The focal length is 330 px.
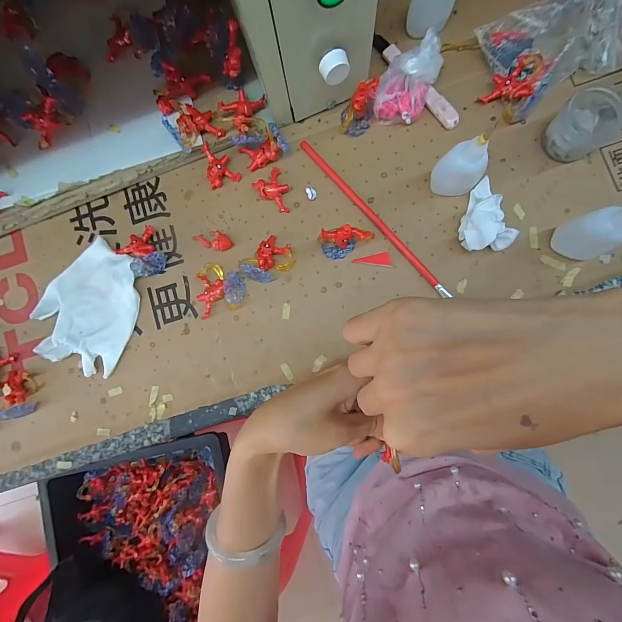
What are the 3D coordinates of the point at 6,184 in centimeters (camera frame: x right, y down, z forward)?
(-34.5, -14.3, 37.5)

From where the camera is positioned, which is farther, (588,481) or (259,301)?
(588,481)

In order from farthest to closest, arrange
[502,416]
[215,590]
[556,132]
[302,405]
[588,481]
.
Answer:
[588,481] → [556,132] → [215,590] → [302,405] → [502,416]

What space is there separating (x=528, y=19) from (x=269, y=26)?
0.283 metres

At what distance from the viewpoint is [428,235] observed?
351 millimetres

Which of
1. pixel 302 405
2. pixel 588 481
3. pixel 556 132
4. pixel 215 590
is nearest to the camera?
pixel 302 405

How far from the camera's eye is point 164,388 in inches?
14.43

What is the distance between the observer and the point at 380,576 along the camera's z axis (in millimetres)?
258

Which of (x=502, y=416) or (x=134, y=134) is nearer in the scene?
(x=502, y=416)

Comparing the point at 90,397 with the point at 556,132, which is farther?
the point at 90,397

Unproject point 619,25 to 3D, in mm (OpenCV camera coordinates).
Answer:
(310, -288, 333)

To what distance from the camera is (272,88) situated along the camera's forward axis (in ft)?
1.037

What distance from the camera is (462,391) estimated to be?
5.24 inches

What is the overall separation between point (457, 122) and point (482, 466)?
36.9cm

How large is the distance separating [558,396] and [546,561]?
0.178 meters

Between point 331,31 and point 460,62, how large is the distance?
0.560ft

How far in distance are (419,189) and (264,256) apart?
18.2 cm

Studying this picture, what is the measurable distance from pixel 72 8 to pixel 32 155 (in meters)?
0.177

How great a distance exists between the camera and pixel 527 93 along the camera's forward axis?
1.103ft

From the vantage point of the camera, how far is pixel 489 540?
0.255 metres

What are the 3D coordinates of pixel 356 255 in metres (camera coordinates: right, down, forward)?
(0.049, -0.060, 0.356)

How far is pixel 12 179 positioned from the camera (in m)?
0.376

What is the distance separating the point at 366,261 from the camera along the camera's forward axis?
354 mm
